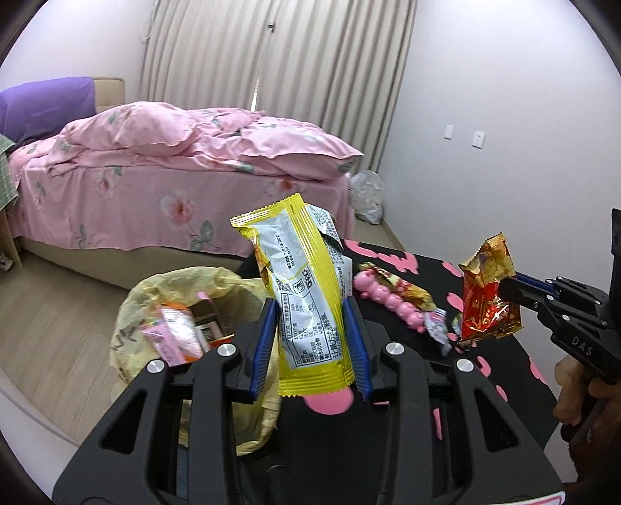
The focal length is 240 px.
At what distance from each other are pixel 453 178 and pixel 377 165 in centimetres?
129.3

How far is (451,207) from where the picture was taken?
1.162 m

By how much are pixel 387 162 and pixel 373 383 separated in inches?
92.40

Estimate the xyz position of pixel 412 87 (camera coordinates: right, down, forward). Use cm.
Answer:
(94.3, -143.3, 163.0)

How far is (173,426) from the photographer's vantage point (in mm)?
51

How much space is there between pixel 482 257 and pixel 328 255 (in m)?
0.131

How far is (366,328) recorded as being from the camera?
0.092 meters

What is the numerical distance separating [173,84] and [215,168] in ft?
7.308

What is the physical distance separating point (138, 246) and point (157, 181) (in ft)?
0.819

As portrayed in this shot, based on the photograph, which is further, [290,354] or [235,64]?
[235,64]

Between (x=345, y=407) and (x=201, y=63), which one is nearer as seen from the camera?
(x=345, y=407)

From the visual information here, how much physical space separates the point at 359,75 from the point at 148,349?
8.314 feet

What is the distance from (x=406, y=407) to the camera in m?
0.050

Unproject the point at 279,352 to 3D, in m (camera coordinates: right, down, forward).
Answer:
(-0.013, 0.050, 0.107)

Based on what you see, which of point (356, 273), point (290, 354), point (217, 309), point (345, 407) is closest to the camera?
point (290, 354)

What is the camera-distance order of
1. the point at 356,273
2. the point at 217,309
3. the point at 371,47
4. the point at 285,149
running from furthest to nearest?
the point at 371,47, the point at 285,149, the point at 356,273, the point at 217,309

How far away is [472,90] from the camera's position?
894 mm

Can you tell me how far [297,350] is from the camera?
106 mm

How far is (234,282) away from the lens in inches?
13.67

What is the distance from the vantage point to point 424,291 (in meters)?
0.349

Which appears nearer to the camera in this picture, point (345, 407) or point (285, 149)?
point (345, 407)

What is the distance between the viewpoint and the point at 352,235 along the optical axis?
5.770 feet

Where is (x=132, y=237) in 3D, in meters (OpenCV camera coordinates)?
(-0.587, -0.034, 0.645)
